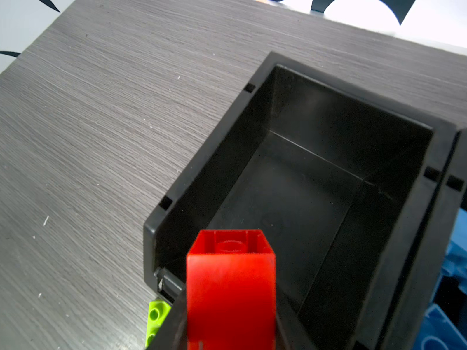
Does the green lego near 159,309 come after or before the image centre in a left-to-right scan? -> Before.
Suppose the red block near 231,257 is pushed on its left side, camera view. Does it slide toward the green lego near 159,309? -> No.
A robot must accept the correct claim about distance to the camera. Which does it accept: the green lego near 159,309 is nearer or the red block near 231,257 is nearer? -> The red block is nearer.
